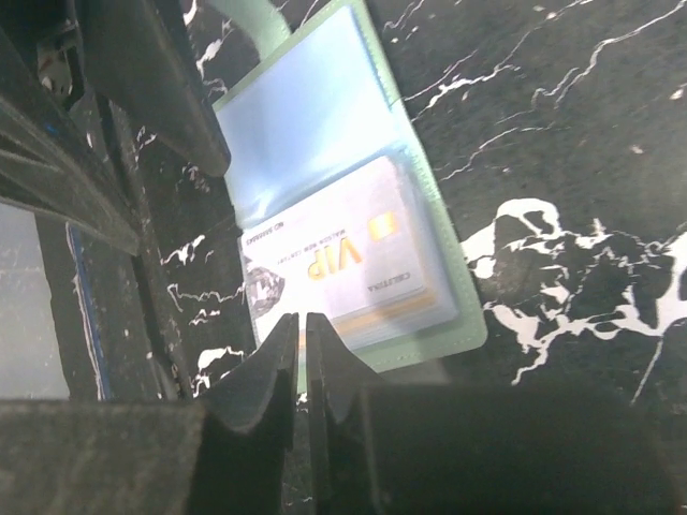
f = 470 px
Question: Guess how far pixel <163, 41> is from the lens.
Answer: 0.164 m

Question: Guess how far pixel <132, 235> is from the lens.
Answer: 0.154 m

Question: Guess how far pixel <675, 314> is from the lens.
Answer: 0.146 m

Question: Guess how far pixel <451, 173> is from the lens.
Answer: 0.183 m

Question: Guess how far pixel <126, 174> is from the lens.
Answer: 0.308 m

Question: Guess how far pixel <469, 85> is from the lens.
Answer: 0.179 m

